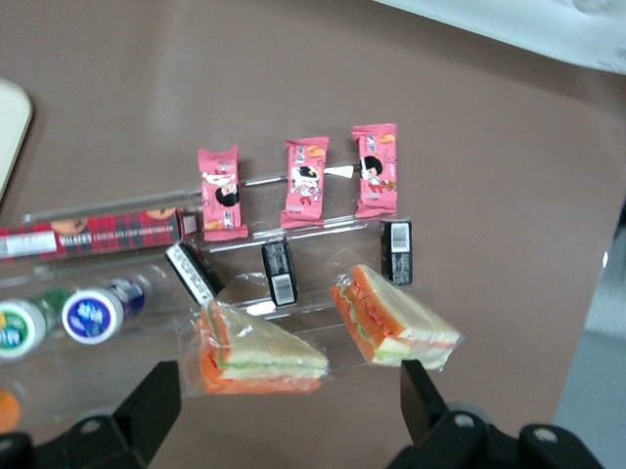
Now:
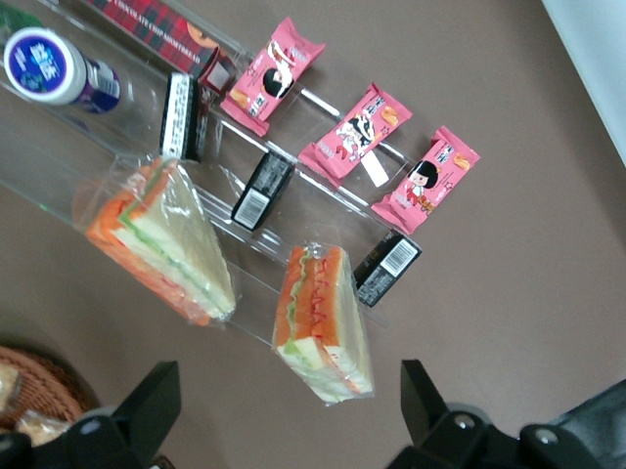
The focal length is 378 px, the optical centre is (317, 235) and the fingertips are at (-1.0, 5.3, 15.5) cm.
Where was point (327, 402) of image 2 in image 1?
[438, 367]
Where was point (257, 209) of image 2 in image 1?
[287, 286]
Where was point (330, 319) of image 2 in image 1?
[388, 317]
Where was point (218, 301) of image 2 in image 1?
[313, 364]
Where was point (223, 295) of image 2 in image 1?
[313, 358]
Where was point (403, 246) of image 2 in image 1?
[396, 228]
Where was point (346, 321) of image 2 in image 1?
[399, 308]
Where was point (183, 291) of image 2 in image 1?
[288, 377]
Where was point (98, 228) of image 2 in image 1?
[210, 382]
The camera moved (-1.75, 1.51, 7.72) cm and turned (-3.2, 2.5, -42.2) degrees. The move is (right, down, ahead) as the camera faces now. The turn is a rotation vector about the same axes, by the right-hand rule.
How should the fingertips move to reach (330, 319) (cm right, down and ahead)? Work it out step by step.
In image 1: (388, 317)
Lens distortion: small
Without the rotation = (388, 317) rotated by (3.2, -2.5, 42.2) degrees = (307, 317)
Shift in x = 307 - 330 = -23 px
Pixels from centre = 307 - 317 = -10 px
Depth = (focal length * move right - pixels from centre * move ahead) / shift = (378 * (-1.75) - (-10) * 7.72) / (-23) = (-661.5 - (-77.2)) / (-23) = -584.3 / (-23) = 25.4 cm
Right of the camera = (x - centre x) * depth / focal length = (330 - 317) * 25.4 / 378 = 0.9 cm
Down from the camera = (y - centre y) * depth / focal length = (319 - 235) * 25.4 / 378 = 5.6 cm
Offset = (right, down, depth) - fingertips = (0.9, 5.6, 25.4) - (-1.0, 5.3, 15.5) = (1.9, 0.3, 9.9) cm
Between the fingers? no
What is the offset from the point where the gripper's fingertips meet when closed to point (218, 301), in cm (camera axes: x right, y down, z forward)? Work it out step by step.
In image 1: (313, 364)
Lens distortion: small
Without the rotation = (313, 364) rotated by (3.2, -2.5, 42.2) degrees = (221, 302)
Shift in x = 221 - 218 = 3 px, too small to triangulate
Depth by eye ≈ 31.7 cm
Right of the camera = (x - centre x) * depth / focal length = (218 - 317) * 31.7 / 378 = -8.3 cm
Down from the camera = (y - centre y) * depth / focal length = (301 - 235) * 31.7 / 378 = 5.5 cm
Offset = (right, down, depth) - fingertips = (-8.3, 5.5, 31.7) - (-1.0, 5.3, 15.5) = (-7.3, 0.2, 16.2) cm
Between the fingers? no
